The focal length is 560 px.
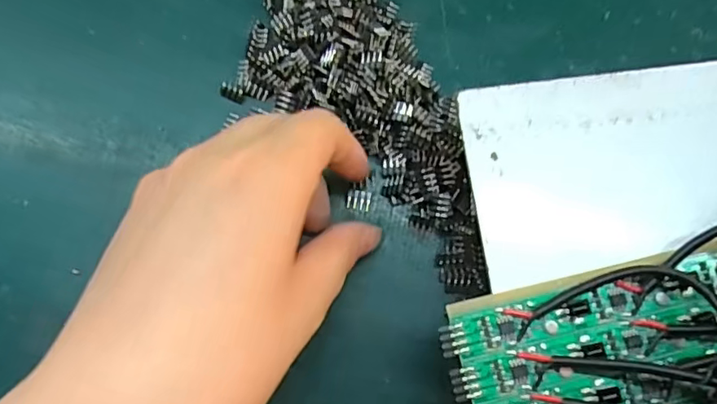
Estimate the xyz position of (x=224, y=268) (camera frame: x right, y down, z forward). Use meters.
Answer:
(-0.034, 0.017, 0.139)

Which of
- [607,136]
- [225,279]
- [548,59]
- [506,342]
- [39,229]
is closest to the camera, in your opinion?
[225,279]

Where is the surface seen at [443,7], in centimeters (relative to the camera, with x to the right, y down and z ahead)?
(3.8, -8.6, 24.5)

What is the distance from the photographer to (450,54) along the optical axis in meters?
0.239

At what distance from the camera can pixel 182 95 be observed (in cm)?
23.4

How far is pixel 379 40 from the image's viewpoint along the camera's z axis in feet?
0.744

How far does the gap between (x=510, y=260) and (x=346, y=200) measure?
0.070m

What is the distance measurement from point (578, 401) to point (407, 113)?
11.9 centimetres

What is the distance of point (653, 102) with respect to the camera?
0.197 meters

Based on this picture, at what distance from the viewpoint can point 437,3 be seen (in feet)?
0.803

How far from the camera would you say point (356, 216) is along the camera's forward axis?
0.219 metres

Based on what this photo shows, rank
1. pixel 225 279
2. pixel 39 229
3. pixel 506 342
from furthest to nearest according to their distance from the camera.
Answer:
pixel 39 229
pixel 506 342
pixel 225 279

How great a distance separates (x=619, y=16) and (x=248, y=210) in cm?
19.5

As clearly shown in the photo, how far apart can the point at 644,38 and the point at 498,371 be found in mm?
166

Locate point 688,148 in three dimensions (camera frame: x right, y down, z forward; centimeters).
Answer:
(11.5, -1.9, 19.3)

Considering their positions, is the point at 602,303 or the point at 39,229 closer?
the point at 602,303

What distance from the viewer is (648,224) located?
0.597 feet

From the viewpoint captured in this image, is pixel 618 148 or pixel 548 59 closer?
pixel 618 148

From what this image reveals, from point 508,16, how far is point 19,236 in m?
0.222

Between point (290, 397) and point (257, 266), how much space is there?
0.079m

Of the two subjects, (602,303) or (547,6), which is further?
(547,6)

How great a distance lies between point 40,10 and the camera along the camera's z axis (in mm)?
234

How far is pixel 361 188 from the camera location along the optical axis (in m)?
0.222
